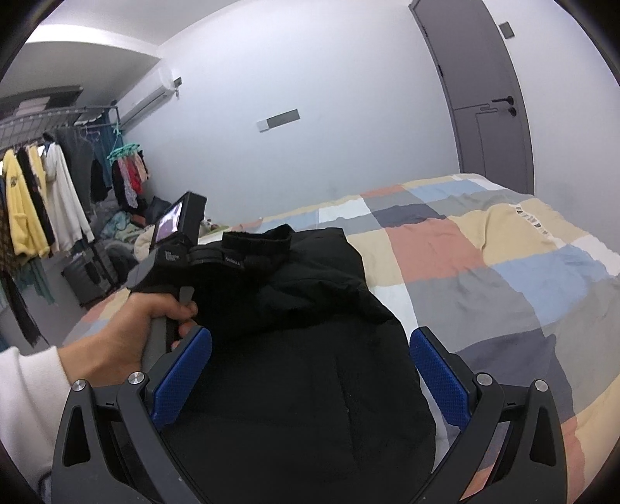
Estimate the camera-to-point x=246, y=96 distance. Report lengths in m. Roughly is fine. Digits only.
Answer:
1.56
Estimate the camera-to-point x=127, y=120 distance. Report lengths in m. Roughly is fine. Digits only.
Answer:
1.56
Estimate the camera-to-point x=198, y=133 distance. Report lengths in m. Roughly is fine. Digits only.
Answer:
1.71
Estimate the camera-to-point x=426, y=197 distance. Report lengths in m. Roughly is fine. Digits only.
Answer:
0.70
